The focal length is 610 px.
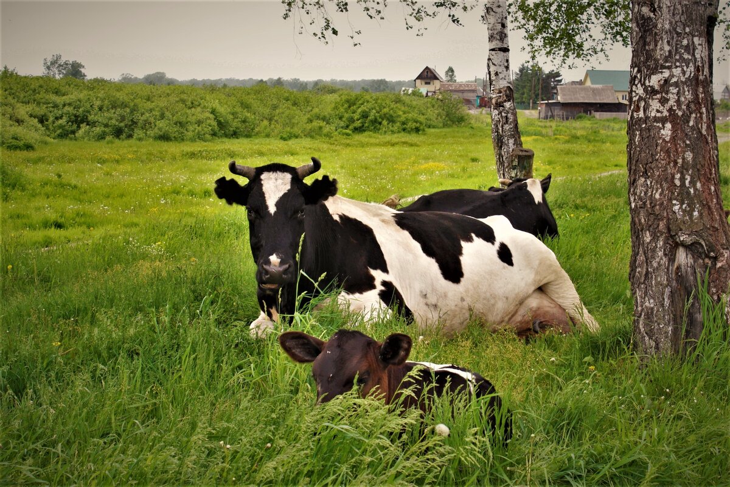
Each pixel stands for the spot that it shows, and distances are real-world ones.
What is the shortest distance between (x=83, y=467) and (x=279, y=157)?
71.9ft

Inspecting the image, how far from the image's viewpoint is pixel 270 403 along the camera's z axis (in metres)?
3.51

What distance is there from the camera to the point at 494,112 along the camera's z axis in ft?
39.0

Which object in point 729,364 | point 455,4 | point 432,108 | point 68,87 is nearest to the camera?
point 729,364

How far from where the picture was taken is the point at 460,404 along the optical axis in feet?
11.0

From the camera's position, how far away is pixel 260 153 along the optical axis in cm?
2694

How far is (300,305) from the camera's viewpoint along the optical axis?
574cm

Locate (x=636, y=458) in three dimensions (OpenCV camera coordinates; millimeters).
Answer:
(1496, 1187, 3361)

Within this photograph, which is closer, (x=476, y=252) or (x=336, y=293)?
(x=336, y=293)

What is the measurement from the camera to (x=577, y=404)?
3820 mm

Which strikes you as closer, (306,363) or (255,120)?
(306,363)

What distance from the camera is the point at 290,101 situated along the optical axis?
4338 centimetres

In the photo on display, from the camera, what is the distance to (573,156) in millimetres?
30922

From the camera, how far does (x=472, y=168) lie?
2433 centimetres

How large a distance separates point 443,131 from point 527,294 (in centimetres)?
4005

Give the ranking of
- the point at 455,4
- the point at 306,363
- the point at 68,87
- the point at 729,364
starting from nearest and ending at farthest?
the point at 306,363 < the point at 729,364 < the point at 455,4 < the point at 68,87

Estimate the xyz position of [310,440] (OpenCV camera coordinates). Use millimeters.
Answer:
(-265, 956, 2959)

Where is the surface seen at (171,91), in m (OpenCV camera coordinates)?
(-11.33, -8.87, 35.59)

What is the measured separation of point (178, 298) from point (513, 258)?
3839 millimetres

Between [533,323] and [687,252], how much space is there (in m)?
2.78

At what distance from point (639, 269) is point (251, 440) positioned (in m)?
3.41

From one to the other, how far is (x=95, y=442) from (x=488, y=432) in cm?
201
